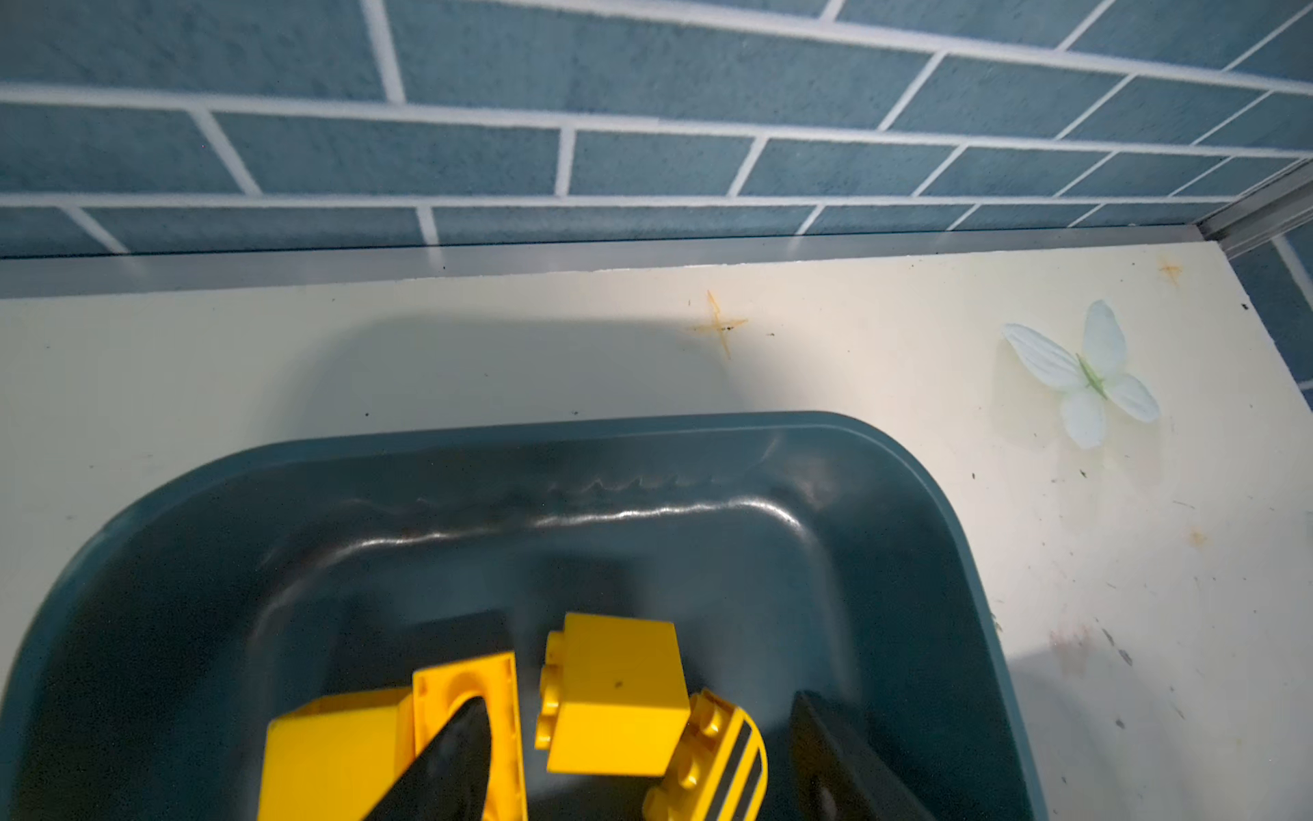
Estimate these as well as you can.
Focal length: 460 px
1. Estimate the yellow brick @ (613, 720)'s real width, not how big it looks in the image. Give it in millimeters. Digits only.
47
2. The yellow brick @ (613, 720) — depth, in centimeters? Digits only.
13.4
